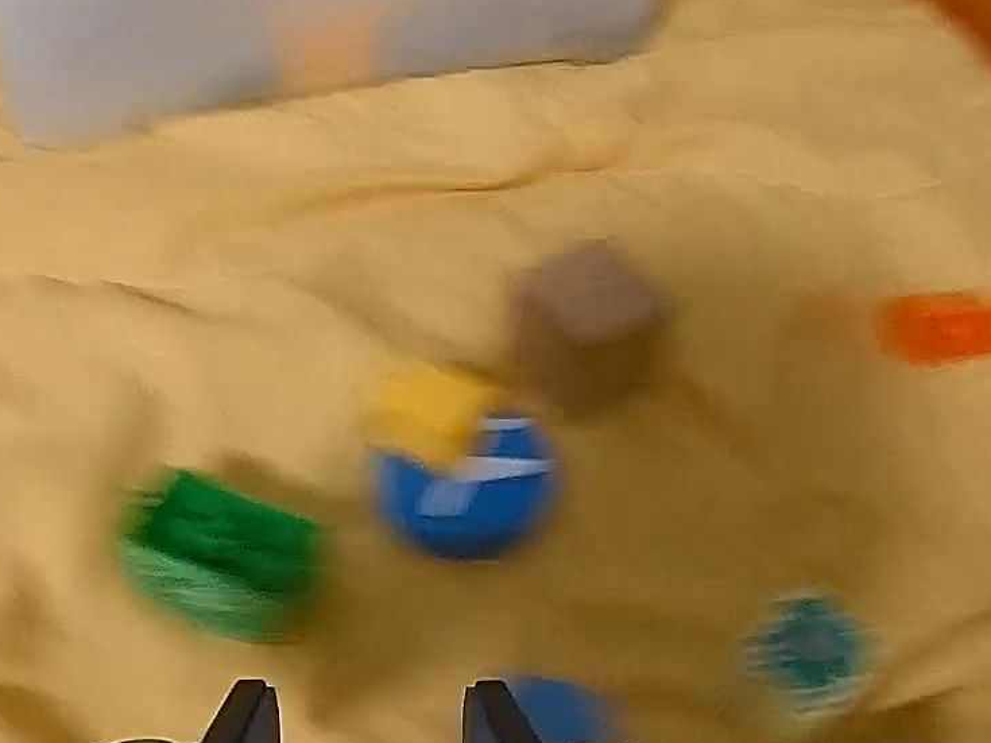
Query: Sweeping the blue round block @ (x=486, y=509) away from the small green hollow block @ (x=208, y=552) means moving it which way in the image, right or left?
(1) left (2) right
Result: (2) right
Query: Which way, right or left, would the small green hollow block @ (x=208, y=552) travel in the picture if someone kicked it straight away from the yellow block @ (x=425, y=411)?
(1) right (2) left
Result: (2) left
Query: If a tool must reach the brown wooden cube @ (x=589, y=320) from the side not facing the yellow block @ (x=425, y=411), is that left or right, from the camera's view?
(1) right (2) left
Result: (1) right
